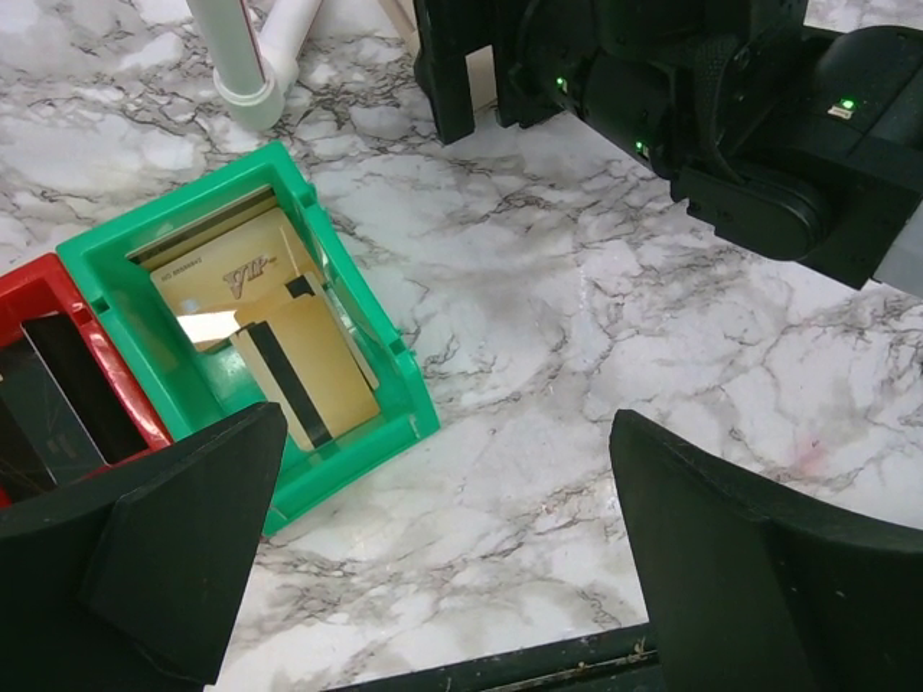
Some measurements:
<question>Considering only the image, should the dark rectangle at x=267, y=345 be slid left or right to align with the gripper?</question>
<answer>right</answer>
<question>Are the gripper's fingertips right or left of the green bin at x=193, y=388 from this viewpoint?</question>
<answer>right</answer>
